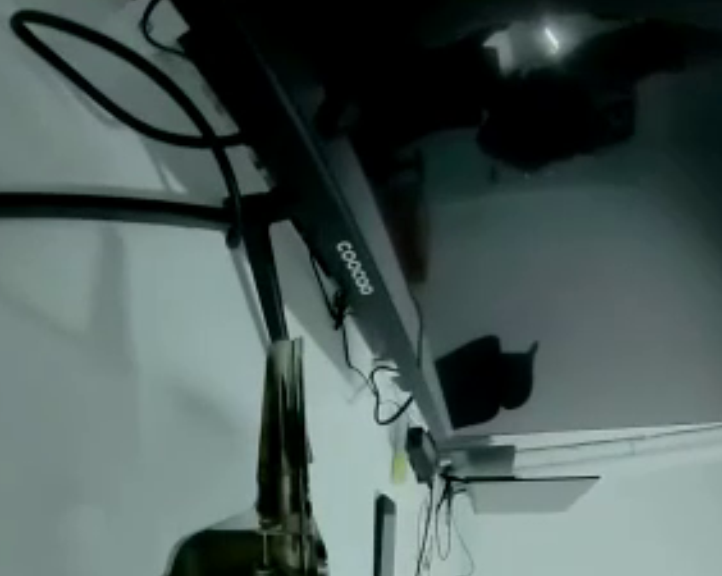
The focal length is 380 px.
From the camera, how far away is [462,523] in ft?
4.593

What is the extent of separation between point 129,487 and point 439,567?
1104 millimetres

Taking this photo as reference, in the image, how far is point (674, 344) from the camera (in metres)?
0.248

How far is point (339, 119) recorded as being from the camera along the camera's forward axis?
0.515 feet

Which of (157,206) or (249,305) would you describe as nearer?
(157,206)

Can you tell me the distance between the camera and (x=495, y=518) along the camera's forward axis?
152.3 cm

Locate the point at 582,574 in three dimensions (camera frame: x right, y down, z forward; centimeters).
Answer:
(103.1, 117.1, 127.6)

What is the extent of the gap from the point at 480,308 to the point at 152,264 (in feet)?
0.648

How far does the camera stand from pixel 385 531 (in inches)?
19.03

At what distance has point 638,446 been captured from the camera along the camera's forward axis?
1.388 m

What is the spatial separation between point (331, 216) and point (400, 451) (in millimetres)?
568

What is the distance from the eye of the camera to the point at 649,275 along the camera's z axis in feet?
0.666

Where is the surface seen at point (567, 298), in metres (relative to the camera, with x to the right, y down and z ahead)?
(0.124, 0.001, 0.228)

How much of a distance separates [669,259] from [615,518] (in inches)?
72.05

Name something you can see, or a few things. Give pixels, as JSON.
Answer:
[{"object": "metal clip", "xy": [275, 500]}]

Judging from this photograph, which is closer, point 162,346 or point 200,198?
point 162,346

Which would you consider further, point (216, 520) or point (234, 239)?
point (234, 239)

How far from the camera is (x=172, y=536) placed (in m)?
0.160
